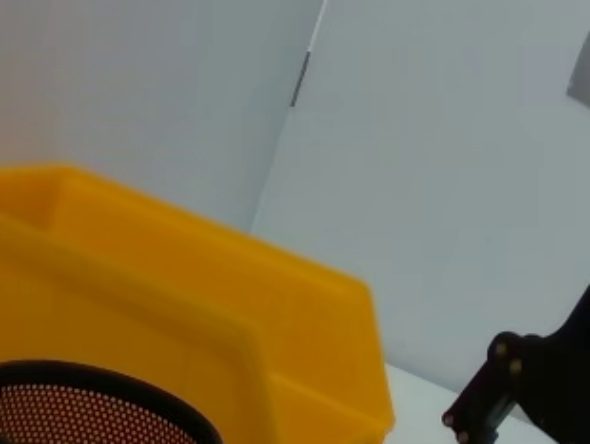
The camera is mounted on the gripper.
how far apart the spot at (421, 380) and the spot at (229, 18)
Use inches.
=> 11.8
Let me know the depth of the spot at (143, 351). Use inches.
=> 18.1
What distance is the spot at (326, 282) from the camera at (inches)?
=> 22.1
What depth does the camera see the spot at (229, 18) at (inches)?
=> 29.7
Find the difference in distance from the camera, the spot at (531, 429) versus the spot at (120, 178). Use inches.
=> 5.0
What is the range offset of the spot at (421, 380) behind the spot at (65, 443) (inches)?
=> 18.1
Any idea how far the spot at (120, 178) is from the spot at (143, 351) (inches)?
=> 9.9
